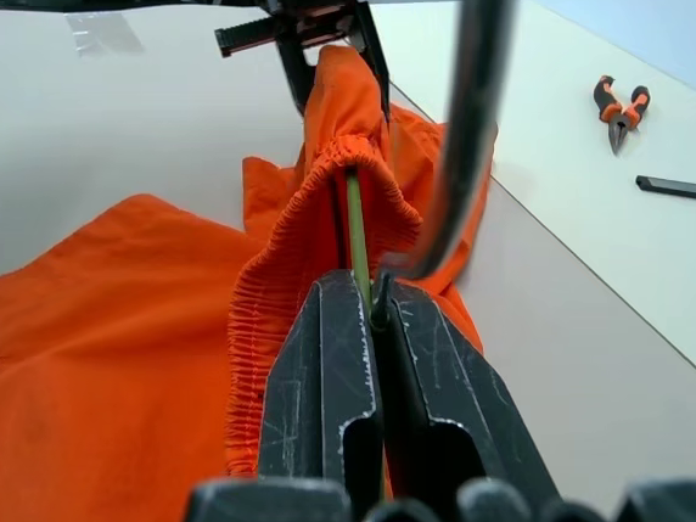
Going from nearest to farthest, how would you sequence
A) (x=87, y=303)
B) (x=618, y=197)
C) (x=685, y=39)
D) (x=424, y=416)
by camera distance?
(x=424, y=416)
(x=87, y=303)
(x=618, y=197)
(x=685, y=39)

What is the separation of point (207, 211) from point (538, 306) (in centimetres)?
21.7

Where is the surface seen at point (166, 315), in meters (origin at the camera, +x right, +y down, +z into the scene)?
(-0.090, 0.027, 0.234)

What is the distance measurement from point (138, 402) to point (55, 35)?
0.44m

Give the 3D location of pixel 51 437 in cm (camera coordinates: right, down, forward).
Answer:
(-11.7, 7.0, 18.5)

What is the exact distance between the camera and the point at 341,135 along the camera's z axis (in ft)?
0.41

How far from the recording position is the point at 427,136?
36.4 centimetres

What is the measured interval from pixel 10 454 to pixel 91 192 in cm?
18.2

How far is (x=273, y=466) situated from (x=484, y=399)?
0.092 ft

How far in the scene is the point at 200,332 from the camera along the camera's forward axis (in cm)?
23.0

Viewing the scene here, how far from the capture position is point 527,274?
318 mm

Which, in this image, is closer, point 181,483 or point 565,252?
point 181,483

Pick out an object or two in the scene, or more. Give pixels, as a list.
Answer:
- wire hanger [358, 229]

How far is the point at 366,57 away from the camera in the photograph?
0.784 ft

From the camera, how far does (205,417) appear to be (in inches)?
7.98

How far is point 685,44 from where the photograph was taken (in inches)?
23.11

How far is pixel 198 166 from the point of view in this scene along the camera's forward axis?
345 millimetres

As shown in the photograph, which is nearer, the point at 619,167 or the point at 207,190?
the point at 207,190
